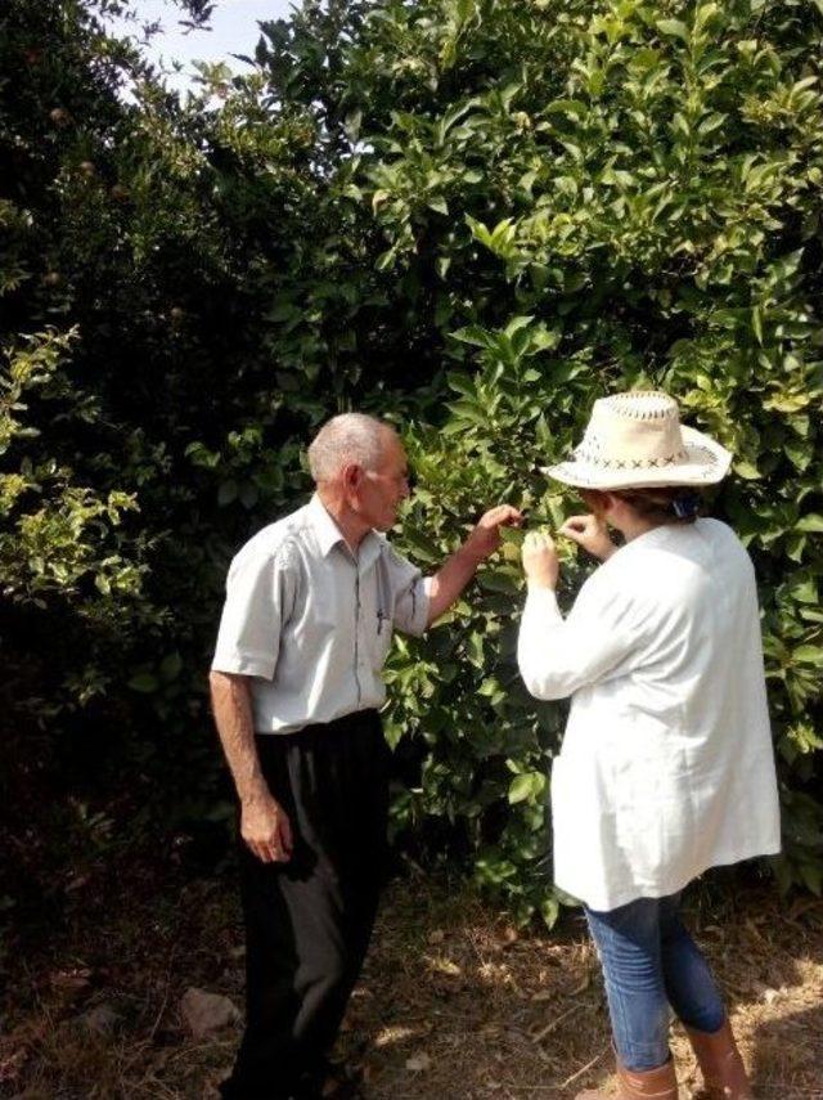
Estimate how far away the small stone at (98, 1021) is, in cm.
348.0
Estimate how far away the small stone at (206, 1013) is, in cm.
356.2
